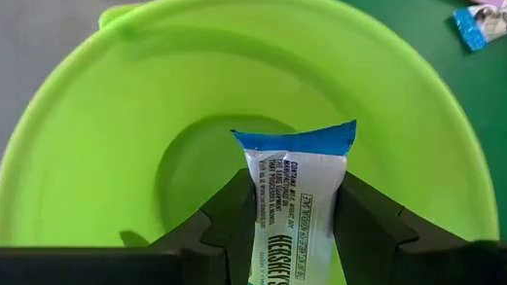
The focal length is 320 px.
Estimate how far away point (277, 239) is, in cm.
10.0
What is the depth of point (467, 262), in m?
0.042
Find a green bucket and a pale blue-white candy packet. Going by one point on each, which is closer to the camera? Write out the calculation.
Green bucket: at (259, 58), depth ~ 14.2 cm
Pale blue-white candy packet: at (298, 160), depth ~ 9.0 cm
Comparison: 9.0 < 14.2
Answer: pale blue-white candy packet
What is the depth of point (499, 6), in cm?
23.1
